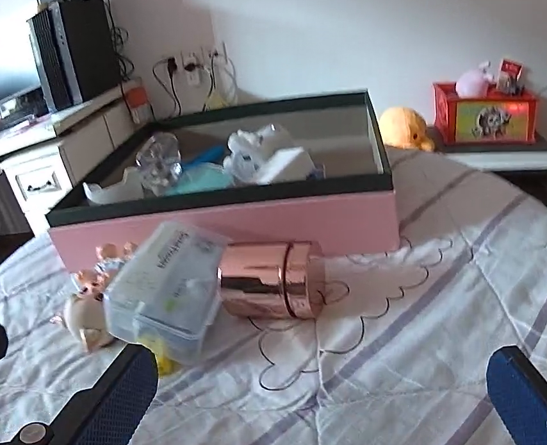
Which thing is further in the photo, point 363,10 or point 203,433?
point 363,10

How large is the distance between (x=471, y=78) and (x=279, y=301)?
3.868ft

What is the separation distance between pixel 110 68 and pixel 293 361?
1406 mm

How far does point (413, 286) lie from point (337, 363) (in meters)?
0.071

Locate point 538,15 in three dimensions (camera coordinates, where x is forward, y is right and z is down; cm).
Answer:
(102.7, 91.2, -75.6)

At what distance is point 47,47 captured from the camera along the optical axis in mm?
1049

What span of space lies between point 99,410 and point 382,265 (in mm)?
207

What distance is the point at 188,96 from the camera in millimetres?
1410

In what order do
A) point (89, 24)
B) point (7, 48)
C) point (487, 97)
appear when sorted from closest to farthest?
1. point (487, 97)
2. point (89, 24)
3. point (7, 48)

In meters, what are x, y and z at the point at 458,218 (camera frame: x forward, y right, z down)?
(0.272, 0.138, -0.003)

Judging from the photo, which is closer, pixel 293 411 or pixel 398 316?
pixel 293 411

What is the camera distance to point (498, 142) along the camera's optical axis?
43.60 inches

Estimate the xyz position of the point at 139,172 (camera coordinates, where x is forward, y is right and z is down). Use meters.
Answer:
(0.326, -0.116, -0.043)

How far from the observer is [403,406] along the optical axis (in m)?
0.158

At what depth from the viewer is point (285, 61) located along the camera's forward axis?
131.0cm

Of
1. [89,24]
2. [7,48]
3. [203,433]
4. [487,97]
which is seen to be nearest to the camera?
[203,433]

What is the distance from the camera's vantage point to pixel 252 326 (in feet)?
0.739

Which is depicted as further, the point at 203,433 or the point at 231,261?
the point at 231,261

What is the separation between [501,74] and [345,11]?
586mm

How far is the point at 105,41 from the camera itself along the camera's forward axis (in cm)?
124.5

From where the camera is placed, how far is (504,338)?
0.174 m

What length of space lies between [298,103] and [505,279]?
1.028ft

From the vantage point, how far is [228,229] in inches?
10.57
